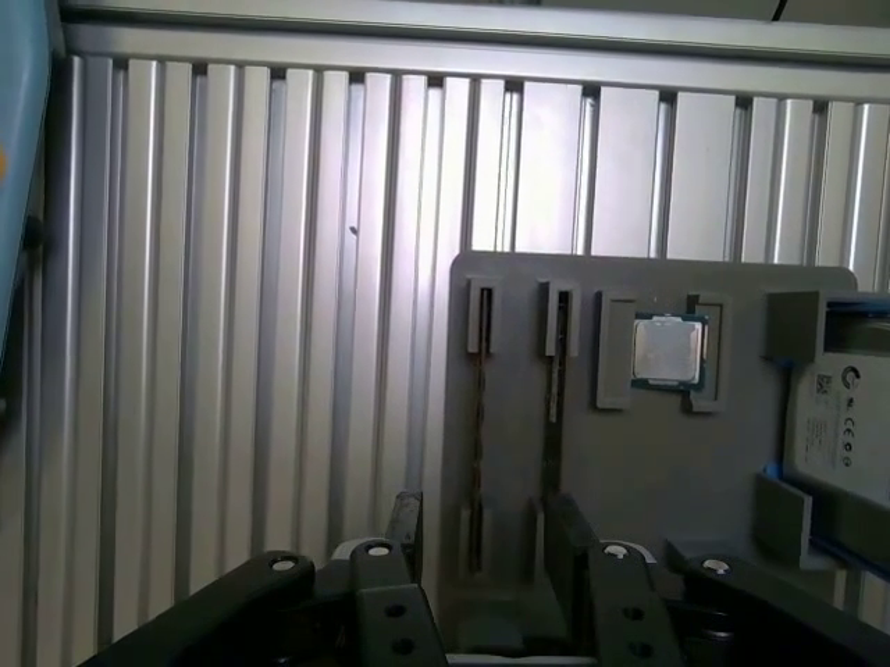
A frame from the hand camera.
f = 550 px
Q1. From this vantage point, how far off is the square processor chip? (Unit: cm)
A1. 26.6 cm

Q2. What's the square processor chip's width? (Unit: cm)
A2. 3.4 cm

